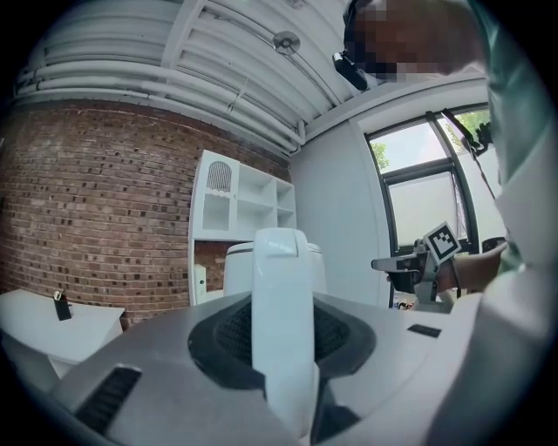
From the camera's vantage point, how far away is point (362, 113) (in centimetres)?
122.2

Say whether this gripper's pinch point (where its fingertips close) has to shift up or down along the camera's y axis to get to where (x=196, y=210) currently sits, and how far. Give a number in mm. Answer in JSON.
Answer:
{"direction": "up", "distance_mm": 139}

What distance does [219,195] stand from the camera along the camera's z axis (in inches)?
35.27

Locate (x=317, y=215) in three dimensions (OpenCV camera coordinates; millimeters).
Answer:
(497, -100, 1622)

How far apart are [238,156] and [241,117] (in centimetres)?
45.1

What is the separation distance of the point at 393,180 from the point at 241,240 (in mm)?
1775

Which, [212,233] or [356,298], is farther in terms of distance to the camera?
[356,298]

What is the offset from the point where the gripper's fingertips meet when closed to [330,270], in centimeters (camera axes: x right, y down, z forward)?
(58.9, 49.2, 131.0)

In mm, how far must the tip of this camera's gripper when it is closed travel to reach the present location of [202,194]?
914

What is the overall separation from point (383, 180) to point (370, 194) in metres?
0.381

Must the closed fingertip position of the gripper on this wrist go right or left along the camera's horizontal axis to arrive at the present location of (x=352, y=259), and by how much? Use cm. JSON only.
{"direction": "right", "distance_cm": 77.5}

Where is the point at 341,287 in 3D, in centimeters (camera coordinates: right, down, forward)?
(69.4, 70.3, 129.2)

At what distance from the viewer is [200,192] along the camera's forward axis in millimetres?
807

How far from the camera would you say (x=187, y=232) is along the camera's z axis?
0.991 metres

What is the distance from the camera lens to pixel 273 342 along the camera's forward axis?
65mm

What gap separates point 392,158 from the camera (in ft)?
4.042

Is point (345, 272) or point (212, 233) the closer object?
point (212, 233)

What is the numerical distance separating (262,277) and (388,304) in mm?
1553

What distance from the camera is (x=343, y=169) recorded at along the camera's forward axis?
1427 millimetres

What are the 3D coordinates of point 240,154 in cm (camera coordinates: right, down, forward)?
(-46.6, -84.4, 146.8)

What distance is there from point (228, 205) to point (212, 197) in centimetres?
13.3

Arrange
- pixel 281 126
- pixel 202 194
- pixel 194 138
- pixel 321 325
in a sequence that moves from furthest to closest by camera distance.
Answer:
pixel 281 126 → pixel 194 138 → pixel 202 194 → pixel 321 325

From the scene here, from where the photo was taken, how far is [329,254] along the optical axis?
1455mm

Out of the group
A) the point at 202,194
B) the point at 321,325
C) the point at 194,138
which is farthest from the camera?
the point at 194,138

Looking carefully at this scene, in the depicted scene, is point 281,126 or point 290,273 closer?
point 290,273

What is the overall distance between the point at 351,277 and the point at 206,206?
1.502 m

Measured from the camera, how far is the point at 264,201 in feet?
4.556
